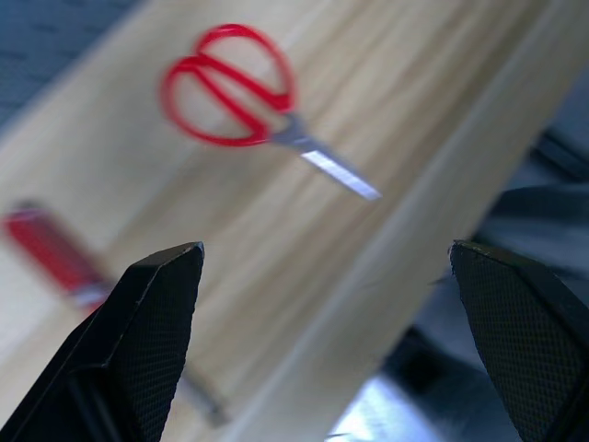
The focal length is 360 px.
Point 261,273 — depth? A rough figure will do. Tell me briefly.
Estimated at 237 mm.
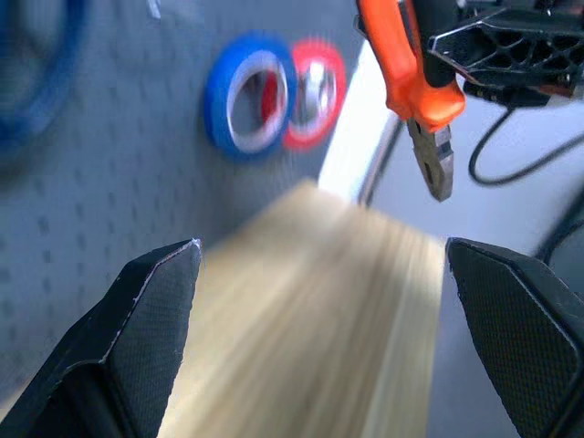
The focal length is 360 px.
Point 291,306 — depth? A rough figure will do. Tell me briefly.
Estimated at 390 mm.
